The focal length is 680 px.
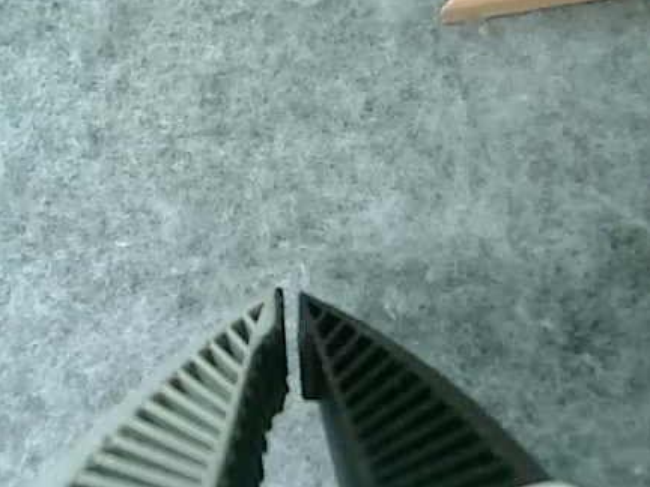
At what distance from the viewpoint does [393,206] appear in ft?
0.31

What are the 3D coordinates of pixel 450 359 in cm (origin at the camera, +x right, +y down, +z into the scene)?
(1.6, 1.5, 9.0)

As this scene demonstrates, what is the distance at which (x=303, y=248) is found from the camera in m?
0.10

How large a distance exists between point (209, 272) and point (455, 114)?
0.04 m

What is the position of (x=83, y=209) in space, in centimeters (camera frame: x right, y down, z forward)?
(-3.5, -0.5, 10.0)

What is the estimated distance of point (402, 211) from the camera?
93mm

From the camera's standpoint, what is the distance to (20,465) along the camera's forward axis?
0.10 metres

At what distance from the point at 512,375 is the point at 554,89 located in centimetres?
3.9

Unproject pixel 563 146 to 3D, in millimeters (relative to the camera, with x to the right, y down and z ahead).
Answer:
(32, -13, 91)

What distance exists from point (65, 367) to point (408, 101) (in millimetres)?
61

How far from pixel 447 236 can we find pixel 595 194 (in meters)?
0.02

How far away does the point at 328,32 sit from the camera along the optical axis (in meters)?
0.10

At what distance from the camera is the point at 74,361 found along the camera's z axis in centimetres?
9.8

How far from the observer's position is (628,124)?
0.297ft

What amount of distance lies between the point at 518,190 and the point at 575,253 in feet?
0.04

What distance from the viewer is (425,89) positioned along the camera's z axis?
0.312ft

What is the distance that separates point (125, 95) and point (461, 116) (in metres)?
0.05

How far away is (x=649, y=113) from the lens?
90 millimetres
